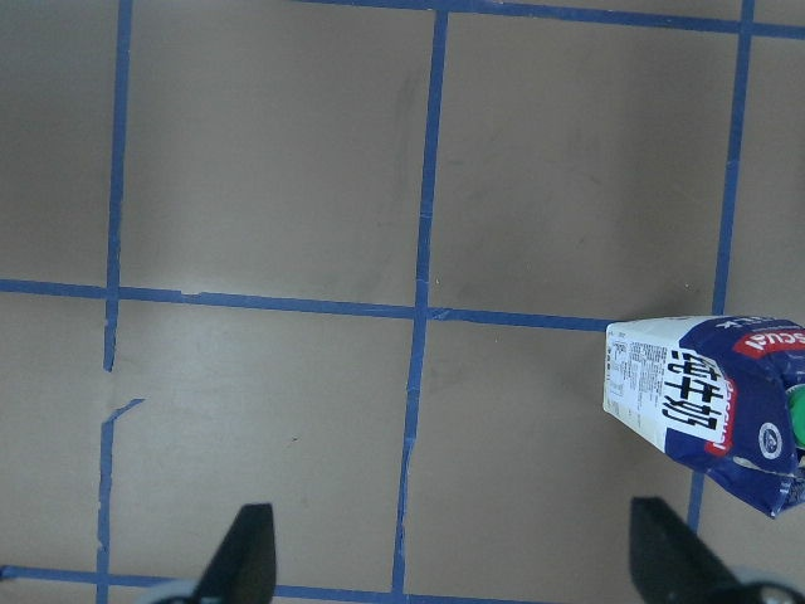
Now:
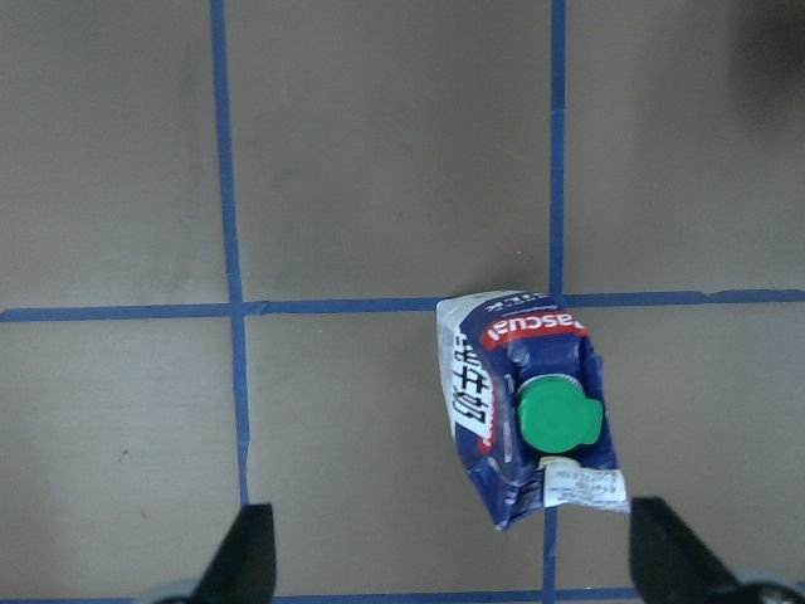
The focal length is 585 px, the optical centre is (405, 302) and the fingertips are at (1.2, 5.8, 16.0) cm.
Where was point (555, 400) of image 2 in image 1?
out of view
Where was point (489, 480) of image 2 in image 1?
[742, 476]
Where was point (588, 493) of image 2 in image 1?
out of view
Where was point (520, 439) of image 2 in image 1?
[794, 438]
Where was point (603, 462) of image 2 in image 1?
out of view
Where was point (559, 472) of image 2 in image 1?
out of view
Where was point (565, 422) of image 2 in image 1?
out of view
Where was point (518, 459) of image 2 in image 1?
[793, 456]
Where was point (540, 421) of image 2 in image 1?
[802, 425]
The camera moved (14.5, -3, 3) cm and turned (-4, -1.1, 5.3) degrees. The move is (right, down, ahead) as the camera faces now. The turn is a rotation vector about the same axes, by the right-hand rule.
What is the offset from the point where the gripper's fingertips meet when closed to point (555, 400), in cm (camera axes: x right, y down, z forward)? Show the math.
In image 1: out of view, so can't triangulate
Depth: about 24.6 cm
Right of the camera = (x - centre x) * depth / focal length = (555 - 405) * 24.6 / 585 = 6.3 cm
Down from the camera = (y - centre y) * depth / focal length = (400 - 302) * 24.6 / 585 = 4.1 cm
From the fingertips = (right, down, depth) - fingertips = (6.3, 4.1, 24.6) - (1.2, 5.8, 16.0) = (5.1, -1.7, 8.6) cm
Between the fingers? no
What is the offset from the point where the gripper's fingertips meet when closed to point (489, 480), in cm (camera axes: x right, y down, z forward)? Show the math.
In image 1: (742, 476)
Lens distortion: small
Corrected for the turn = (742, 476) rotated by (4, 1.1, -5.3) degrees = (764, 402)
Shift in x = 764 - 489 = 275 px
Pixels from centre = 764 - 405 = 359 px
Depth = (focal length * move right - pixels from centre * move ahead) / shift = (585 * 14.5 - 359 * 3) / 275 = (8482.5 - 1077) / 275 = 7405.5 / 275 = 26.9 cm
Right of the camera = (x - centre x) * depth / focal length = (489 - 405) * 26.9 / 585 = 3.9 cm
Down from the camera = (y - centre y) * depth / focal length = (480 - 302) * 26.9 / 585 = 8.2 cm
From the fingertips = (right, down, depth) - fingertips = (3.9, 8.2, 26.9) - (1.2, 5.8, 16.0) = (2.7, 2.4, 10.9) cm
Between the fingers? no
